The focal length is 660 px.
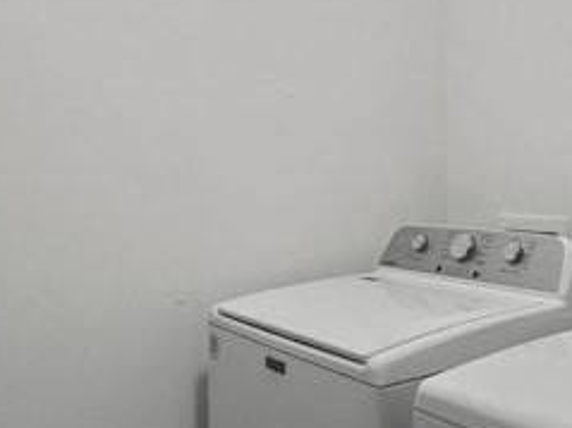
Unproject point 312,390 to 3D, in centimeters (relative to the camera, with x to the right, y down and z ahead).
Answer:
(6, 31, 118)

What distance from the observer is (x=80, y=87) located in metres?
1.51

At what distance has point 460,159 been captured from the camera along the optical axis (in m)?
1.98

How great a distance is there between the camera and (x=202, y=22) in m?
1.63

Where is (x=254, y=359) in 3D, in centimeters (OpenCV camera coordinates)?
(-5, 28, 136)

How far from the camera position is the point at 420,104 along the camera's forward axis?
1.98 m

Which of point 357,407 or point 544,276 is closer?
point 357,407

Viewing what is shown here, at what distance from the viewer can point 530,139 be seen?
5.70 ft

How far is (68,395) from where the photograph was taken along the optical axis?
1.54 meters

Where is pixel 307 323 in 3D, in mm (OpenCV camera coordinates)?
(50, 204, 1271)

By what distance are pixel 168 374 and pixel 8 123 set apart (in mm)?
663

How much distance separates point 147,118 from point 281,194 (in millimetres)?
390

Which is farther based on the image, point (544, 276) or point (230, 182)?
point (230, 182)

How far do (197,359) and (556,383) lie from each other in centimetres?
99

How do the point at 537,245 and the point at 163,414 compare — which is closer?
the point at 537,245

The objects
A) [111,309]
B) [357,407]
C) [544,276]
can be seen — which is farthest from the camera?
[111,309]

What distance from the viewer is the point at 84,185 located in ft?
5.02

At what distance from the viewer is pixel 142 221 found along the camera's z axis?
1590mm

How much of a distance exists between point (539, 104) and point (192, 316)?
106 cm

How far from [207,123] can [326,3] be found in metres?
0.49

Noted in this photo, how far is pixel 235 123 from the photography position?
1683 mm

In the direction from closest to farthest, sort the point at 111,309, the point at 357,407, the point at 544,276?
the point at 357,407
the point at 544,276
the point at 111,309

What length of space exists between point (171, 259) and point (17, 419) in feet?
1.44
